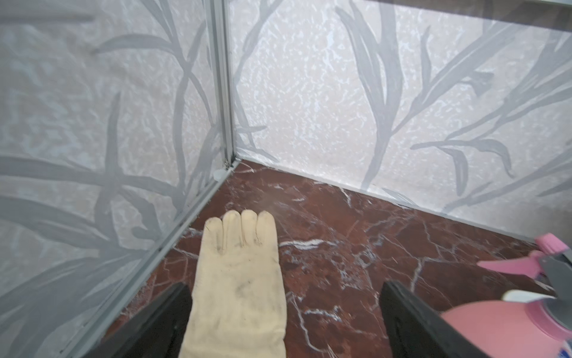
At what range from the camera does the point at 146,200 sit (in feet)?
1.189

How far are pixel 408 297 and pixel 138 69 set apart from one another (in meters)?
0.392

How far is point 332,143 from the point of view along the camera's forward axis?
0.502 meters

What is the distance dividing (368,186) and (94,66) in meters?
0.565

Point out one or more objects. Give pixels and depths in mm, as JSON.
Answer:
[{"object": "cream glove", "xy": [239, 272], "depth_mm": 328}, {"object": "pink spray bottle", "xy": [510, 328], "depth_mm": 195}]

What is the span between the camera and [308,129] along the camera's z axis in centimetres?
50.0

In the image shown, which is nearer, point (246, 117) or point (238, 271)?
point (238, 271)

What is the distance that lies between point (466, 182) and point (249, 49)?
0.566 m

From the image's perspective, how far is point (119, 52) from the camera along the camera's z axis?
266 millimetres

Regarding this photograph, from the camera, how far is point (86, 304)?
30.2cm

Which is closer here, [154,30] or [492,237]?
[154,30]

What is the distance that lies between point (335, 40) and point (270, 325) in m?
0.463

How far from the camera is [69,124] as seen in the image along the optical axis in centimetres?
23.3

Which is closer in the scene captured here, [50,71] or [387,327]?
[387,327]

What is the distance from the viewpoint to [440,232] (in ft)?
1.455

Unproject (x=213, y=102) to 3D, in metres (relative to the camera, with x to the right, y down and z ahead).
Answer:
(-0.171, -0.168, 0.482)

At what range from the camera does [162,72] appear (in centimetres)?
33.4

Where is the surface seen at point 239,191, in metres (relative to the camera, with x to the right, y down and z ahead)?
(-0.106, 0.031, 0.471)
